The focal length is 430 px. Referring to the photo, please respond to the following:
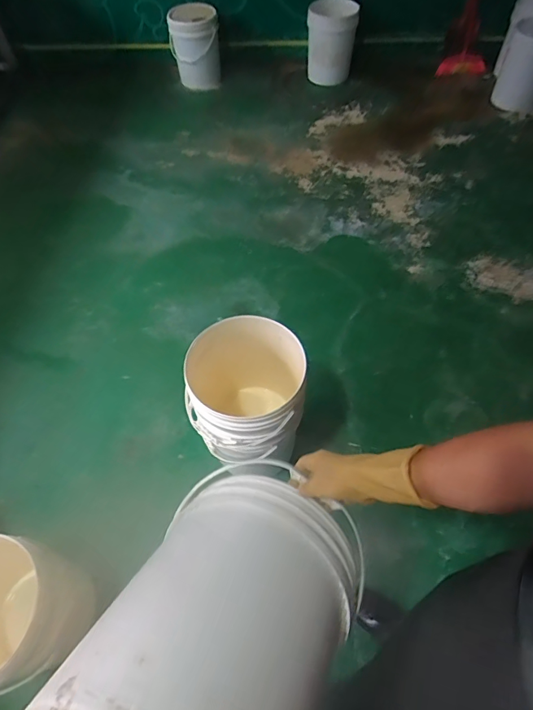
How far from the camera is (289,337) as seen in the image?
3.905 ft

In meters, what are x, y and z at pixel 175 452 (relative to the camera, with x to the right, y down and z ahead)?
(-0.325, 0.350, 1.527)

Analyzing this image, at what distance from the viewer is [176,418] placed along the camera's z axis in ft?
5.306

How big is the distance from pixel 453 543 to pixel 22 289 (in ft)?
6.823

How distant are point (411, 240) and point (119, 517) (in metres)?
1.793

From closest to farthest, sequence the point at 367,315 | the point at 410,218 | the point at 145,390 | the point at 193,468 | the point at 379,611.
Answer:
the point at 379,611, the point at 193,468, the point at 145,390, the point at 367,315, the point at 410,218

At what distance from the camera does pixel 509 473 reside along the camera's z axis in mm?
475

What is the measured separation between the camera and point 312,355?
1.703 metres

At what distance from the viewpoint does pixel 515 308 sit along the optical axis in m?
1.841

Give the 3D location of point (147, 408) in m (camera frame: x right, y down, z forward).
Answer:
(-0.451, 0.201, 1.605)

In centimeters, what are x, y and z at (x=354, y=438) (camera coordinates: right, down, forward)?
(32.0, 30.4, 154.0)

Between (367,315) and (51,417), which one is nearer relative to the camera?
(51,417)

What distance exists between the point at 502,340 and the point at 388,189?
1034 millimetres

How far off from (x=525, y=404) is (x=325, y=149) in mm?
1839

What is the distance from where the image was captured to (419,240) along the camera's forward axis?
6.952 feet

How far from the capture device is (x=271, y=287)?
1.963m

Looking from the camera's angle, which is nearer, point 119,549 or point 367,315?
point 119,549

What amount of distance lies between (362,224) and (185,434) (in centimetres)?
141.4

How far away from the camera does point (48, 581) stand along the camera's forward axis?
1.090 m

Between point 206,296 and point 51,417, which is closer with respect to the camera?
point 51,417

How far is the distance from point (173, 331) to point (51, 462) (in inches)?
27.38

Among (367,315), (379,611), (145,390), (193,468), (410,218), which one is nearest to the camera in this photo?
(379,611)

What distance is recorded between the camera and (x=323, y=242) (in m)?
2.160
